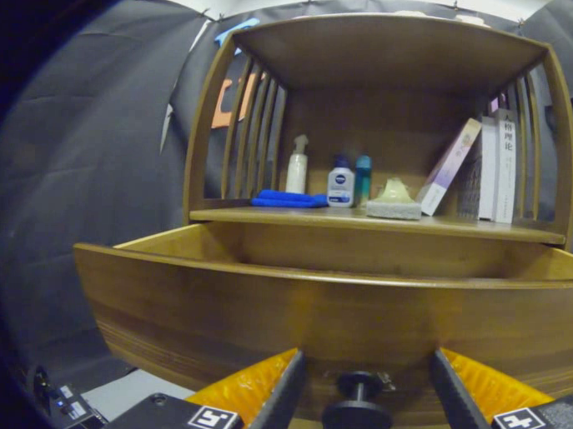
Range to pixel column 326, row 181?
68.3 cm.
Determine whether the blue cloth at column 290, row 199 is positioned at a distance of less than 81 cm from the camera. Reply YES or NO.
YES.
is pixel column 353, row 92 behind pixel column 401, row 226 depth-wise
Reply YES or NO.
YES.
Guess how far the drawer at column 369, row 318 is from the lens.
12.6 cm.
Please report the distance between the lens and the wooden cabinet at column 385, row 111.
61.5 cm.
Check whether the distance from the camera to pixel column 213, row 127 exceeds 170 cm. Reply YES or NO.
NO.
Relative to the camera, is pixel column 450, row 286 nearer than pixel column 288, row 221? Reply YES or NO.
YES.
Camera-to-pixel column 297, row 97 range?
69.3 cm.
